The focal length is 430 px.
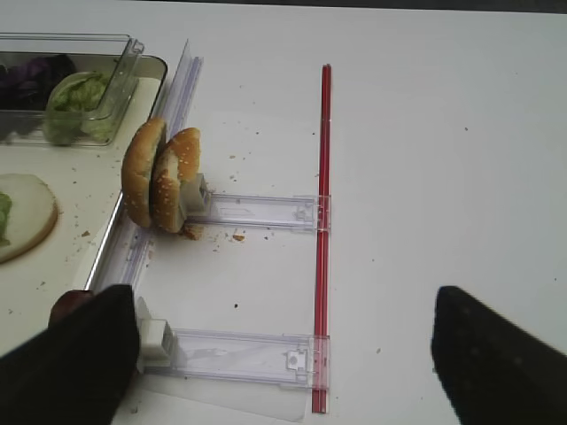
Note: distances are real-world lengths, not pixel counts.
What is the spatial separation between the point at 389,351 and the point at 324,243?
106 mm

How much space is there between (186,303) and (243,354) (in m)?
0.064

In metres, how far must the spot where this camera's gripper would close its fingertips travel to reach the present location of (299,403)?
0.222

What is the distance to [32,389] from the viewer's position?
73mm

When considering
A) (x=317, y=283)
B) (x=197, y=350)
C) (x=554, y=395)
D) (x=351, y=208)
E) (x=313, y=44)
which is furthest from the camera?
(x=313, y=44)

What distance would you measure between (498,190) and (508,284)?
102 mm

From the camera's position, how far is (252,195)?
422mm

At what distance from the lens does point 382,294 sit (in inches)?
14.18

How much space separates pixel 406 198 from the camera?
420 mm

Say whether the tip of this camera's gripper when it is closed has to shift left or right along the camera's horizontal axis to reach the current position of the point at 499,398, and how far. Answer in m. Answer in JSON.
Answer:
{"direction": "right", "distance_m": 0.042}

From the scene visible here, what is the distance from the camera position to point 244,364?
12.84 inches

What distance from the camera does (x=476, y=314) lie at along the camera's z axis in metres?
0.098

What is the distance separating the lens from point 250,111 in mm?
495

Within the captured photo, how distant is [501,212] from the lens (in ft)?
1.346

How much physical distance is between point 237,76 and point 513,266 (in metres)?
0.365

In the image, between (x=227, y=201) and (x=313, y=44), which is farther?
(x=313, y=44)

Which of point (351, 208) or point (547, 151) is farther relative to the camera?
point (547, 151)

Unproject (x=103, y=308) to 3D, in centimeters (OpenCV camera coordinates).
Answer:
(-4.2, 2.5, 10.0)

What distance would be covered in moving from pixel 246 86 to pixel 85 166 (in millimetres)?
203

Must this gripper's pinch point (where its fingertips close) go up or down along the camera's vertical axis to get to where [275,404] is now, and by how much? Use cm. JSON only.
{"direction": "down", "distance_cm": 11.3}

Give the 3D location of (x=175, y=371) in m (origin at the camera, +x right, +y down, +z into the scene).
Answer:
(-0.082, 0.128, 0.323)

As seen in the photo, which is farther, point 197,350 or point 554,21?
point 554,21

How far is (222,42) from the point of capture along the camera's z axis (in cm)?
57.5

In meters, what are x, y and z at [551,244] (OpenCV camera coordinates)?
(0.237, 0.041, 0.390)

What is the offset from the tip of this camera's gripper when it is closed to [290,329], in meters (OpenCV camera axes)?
(0.003, 0.070, 0.223)

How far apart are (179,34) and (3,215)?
0.327 m

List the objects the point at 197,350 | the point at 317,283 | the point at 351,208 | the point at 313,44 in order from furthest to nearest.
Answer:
1. the point at 313,44
2. the point at 351,208
3. the point at 317,283
4. the point at 197,350
